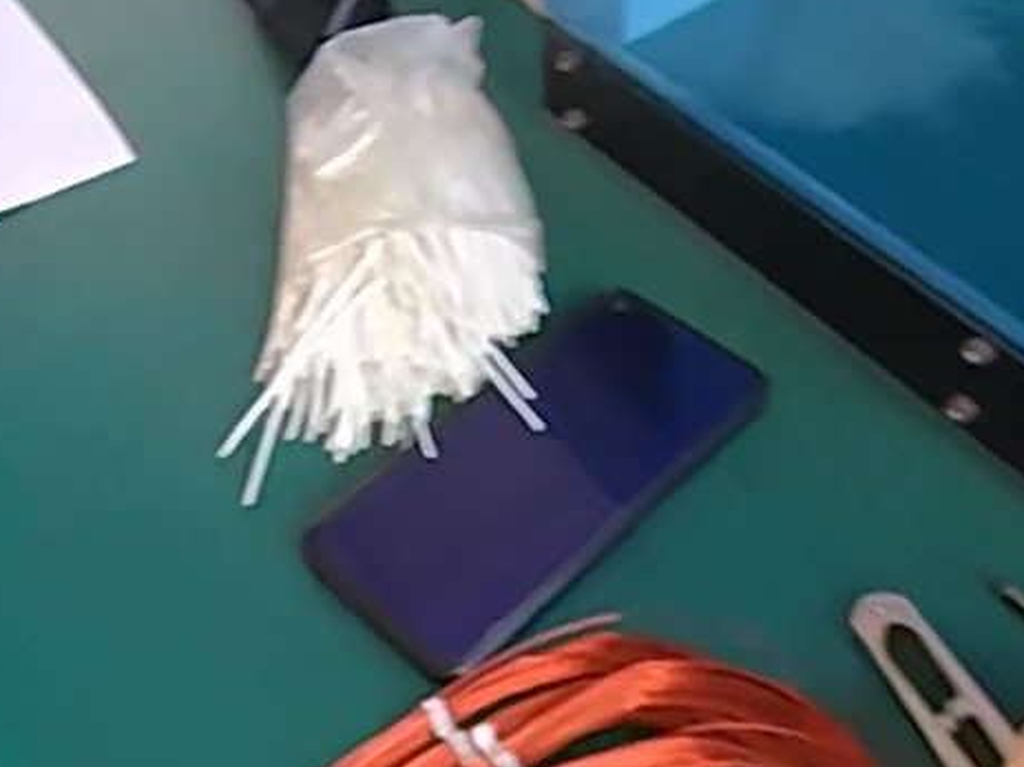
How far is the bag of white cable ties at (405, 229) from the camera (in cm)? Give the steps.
Edges: (402, 16), (380, 448)
Real size across the line of sight ≈ 17.3 cm
Size in pixels = √((402 - 380)² + (448 - 16)²) = 433 px
Focal length ≈ 1350 px
Depth = focal length · real size / size in pixels = 1350 · 17.3 / 433 = 53.9 cm
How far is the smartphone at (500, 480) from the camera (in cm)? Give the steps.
Edges: (364, 625), (701, 333)
Real size across the line of sight ≈ 15.5 cm
Size in pixels = √((701 - 364)² + (625 - 333)²) = 446 px
Depth = focal length · real size / size in pixels = 1350 · 15.5 / 446 = 46.9 cm
